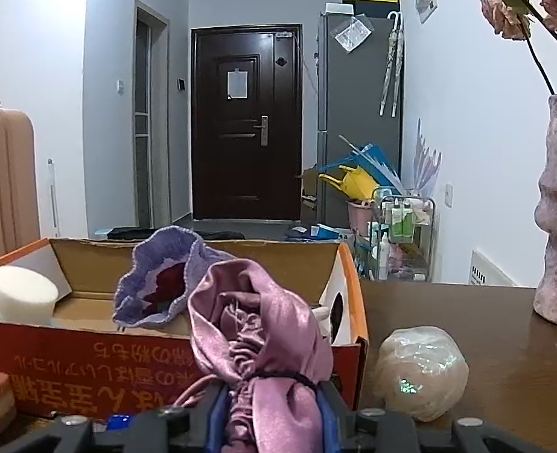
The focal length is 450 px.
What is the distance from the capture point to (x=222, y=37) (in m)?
4.507

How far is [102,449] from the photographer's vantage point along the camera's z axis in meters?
0.080

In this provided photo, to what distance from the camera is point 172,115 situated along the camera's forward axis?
4.227 m

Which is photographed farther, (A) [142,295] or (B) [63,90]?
(B) [63,90]

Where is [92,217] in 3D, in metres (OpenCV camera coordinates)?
(-1.211, -0.080, 2.764)

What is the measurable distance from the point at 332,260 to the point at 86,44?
8.895 feet

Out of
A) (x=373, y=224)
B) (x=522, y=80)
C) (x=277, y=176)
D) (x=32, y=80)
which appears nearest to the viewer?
(x=522, y=80)

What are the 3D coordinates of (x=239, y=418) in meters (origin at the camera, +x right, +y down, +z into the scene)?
(-0.011, 0.052, 0.115)

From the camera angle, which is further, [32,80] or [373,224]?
[32,80]

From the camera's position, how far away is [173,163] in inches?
170.83

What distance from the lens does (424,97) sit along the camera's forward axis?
218.3 cm

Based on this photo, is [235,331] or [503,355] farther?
[503,355]

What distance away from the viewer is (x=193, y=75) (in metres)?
4.626

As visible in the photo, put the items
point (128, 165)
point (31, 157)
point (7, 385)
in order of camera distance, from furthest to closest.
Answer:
1. point (128, 165)
2. point (31, 157)
3. point (7, 385)

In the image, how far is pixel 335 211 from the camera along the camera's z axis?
9.752 feet

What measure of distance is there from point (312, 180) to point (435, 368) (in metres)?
4.116

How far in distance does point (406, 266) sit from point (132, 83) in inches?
100.16

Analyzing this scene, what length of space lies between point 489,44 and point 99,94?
2418 millimetres

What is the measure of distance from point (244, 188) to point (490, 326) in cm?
448.3

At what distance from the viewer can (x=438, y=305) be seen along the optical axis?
1.511ft

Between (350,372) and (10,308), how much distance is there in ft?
0.817

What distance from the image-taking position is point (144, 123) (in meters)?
3.733

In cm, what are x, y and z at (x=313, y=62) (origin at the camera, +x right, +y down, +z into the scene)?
(36.3, -171.9, 447.7)
